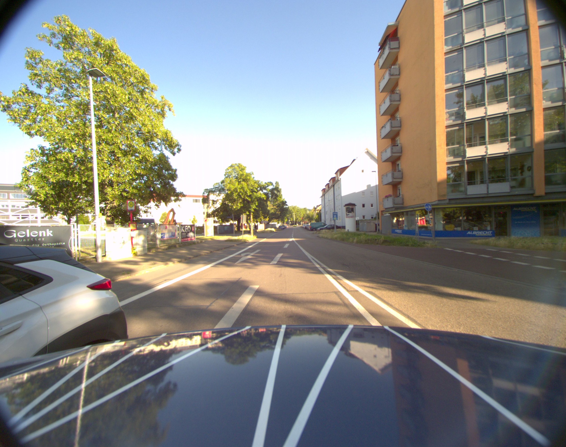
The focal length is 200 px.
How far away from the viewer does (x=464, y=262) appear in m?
8.41

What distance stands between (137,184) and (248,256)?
1034 cm

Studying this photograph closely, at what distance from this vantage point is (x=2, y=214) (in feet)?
203

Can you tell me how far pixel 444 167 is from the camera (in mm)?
15044

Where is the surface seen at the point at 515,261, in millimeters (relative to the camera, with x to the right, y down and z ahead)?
(9564, 1489, 8204)

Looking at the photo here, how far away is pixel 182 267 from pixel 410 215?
1071 inches

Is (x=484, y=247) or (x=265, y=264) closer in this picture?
(x=265, y=264)

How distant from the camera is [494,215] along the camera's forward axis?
1751cm

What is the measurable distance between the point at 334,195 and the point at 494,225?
1703 inches

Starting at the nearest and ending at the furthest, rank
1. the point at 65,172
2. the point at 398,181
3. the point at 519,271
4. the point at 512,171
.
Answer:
1. the point at 519,271
2. the point at 65,172
3. the point at 512,171
4. the point at 398,181

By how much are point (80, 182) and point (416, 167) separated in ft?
87.2

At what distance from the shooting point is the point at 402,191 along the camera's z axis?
70.0 feet

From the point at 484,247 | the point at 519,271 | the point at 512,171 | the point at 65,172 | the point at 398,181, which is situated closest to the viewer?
the point at 519,271

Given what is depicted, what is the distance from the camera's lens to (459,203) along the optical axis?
1492 centimetres

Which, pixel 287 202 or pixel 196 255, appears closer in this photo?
pixel 196 255

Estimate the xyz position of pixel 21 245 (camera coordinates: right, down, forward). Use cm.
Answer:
(-925, 70, 699)

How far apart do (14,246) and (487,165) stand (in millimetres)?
25429

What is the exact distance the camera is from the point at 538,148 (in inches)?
513

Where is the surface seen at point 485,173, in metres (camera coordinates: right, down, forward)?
(14.44, -3.73, 14.28)

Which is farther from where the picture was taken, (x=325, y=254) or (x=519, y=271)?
(x=325, y=254)

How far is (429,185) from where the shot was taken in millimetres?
17043

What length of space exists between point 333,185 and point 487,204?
44.4 m

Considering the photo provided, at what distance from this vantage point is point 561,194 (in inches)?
506
